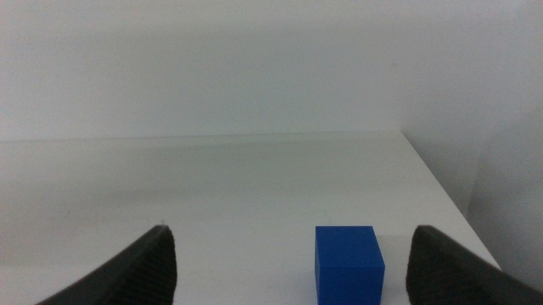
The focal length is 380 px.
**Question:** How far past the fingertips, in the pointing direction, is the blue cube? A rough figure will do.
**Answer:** 6 in

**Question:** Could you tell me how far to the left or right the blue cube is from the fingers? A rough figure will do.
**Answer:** 2 in right

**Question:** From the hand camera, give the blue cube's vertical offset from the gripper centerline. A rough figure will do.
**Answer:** 4 in down

